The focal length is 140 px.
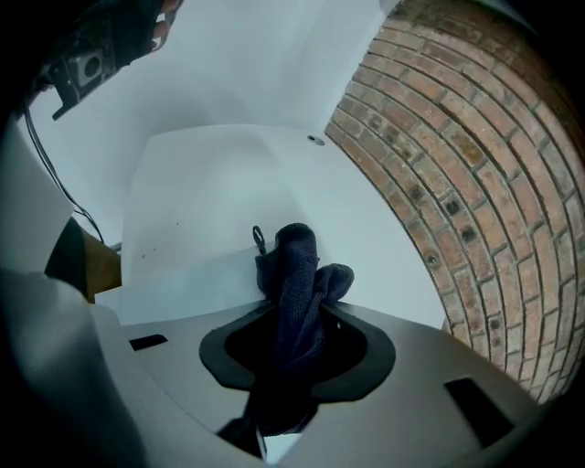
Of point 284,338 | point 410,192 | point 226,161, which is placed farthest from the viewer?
point 410,192

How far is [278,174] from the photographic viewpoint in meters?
0.278

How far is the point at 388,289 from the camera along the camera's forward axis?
22.9 centimetres

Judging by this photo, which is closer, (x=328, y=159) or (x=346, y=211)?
(x=346, y=211)

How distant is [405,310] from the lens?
0.219 m

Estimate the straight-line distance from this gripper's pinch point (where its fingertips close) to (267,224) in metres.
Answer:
0.132

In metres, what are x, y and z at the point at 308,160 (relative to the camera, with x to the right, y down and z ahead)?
(0.032, -0.194, 0.343)

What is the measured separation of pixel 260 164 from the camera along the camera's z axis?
278mm

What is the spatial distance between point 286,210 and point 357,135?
1.295 feet

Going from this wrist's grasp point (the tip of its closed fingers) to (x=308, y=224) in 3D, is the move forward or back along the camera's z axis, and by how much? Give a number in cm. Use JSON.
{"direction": "forward", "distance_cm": 13.2}

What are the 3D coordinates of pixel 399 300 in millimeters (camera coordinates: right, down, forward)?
(210, 136, 226)

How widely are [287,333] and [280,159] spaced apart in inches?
13.16

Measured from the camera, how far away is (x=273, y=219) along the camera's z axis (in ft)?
0.725

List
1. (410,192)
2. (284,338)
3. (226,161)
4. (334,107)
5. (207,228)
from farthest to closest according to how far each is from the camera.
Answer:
1. (334,107)
2. (410,192)
3. (226,161)
4. (207,228)
5. (284,338)

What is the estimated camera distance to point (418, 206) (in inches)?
11.85

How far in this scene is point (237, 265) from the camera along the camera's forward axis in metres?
0.169

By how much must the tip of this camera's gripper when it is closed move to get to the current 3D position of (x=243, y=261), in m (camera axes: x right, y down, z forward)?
(-0.063, -0.015, 0.068)

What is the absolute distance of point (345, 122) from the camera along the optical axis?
1.317 ft

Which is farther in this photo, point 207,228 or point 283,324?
point 207,228

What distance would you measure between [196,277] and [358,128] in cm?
57.1

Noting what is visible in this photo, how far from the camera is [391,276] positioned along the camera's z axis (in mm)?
247

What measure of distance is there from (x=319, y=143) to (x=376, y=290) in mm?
461

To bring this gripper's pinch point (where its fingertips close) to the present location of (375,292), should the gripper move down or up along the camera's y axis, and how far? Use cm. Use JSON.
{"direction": "down", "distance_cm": 5.4}

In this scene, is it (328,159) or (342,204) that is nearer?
(342,204)

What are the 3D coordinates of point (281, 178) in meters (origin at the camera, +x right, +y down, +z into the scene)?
(-0.030, -0.113, 0.274)

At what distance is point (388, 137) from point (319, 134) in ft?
0.852

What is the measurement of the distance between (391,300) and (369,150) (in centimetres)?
42.5
